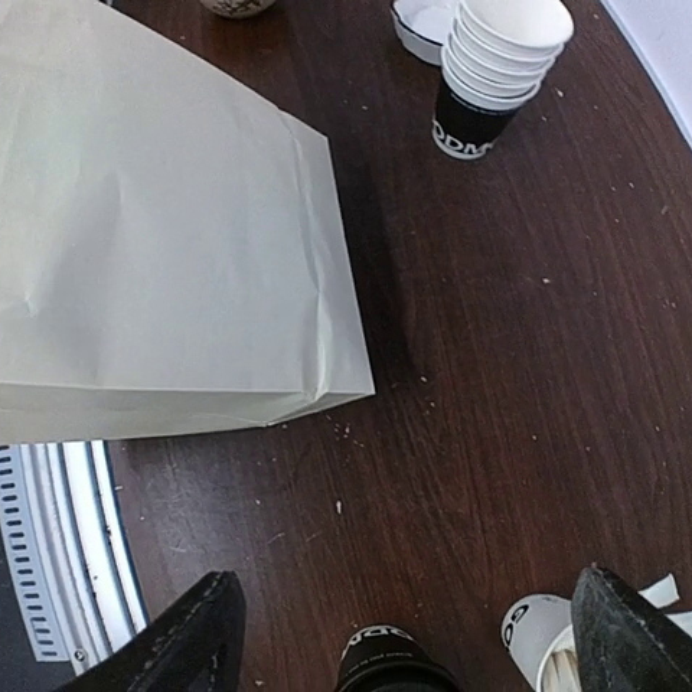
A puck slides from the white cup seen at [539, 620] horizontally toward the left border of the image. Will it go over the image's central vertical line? yes
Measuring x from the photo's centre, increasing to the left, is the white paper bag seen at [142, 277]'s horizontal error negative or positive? positive
